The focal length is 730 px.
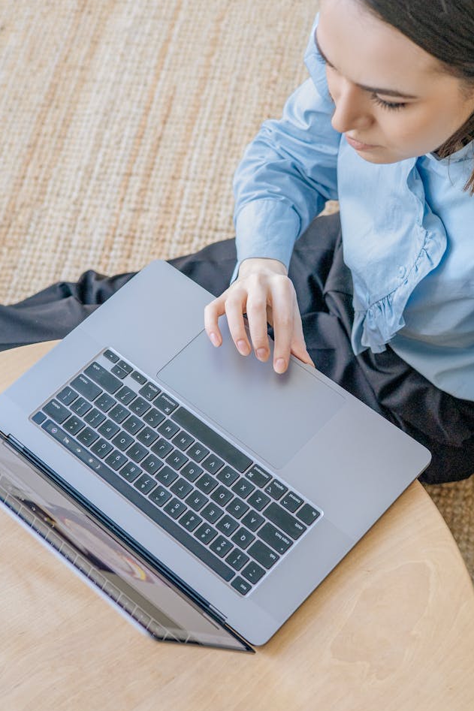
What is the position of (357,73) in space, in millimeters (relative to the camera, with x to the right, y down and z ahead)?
(97, -226, 592)

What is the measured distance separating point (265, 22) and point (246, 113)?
0.81 ft

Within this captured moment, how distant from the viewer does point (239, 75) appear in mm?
1640

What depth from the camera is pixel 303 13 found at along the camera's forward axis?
1.68m

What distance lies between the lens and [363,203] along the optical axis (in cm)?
86

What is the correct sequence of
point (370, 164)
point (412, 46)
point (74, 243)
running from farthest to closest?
point (74, 243) > point (370, 164) > point (412, 46)

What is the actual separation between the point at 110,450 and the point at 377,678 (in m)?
0.32

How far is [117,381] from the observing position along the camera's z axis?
29.4 inches

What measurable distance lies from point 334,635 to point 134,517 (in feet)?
0.68

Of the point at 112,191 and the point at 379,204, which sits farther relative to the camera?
the point at 112,191

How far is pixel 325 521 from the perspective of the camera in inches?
26.0

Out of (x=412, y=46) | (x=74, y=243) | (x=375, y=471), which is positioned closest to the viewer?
(x=412, y=46)

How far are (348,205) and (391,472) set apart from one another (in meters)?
0.35

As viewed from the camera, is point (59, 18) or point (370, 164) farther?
point (59, 18)

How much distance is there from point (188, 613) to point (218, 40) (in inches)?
55.8

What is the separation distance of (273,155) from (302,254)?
0.15m

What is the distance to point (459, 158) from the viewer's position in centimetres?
72

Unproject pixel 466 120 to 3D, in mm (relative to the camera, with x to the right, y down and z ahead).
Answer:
(207, -211, 659)

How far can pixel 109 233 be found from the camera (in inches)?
60.0

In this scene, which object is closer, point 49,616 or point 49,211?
point 49,616

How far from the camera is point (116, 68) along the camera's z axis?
1672mm

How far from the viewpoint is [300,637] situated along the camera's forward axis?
628 millimetres

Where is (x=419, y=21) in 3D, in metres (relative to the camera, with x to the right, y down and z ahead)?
(0.13, -0.25, 0.54)
